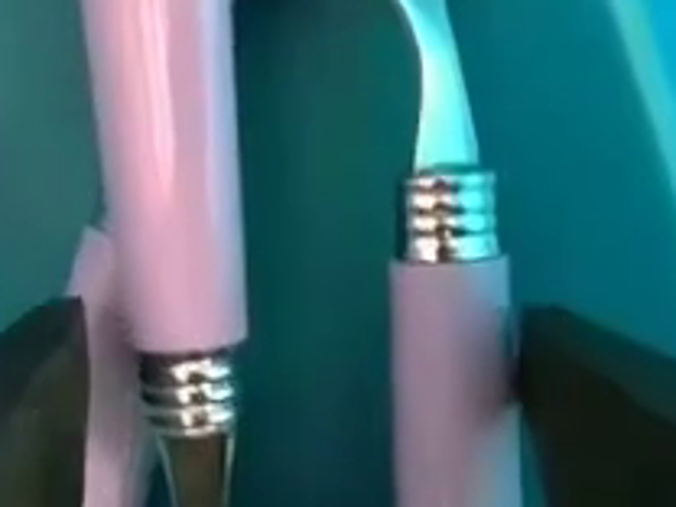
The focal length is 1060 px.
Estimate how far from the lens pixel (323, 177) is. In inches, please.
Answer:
4.9 in.
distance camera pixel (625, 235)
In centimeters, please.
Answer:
12.6 cm.
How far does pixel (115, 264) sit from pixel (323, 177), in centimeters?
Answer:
3.0 cm.
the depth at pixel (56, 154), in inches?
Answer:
4.9 in.
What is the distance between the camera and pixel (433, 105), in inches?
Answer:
4.4 in.
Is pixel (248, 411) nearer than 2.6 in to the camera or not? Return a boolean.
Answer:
False
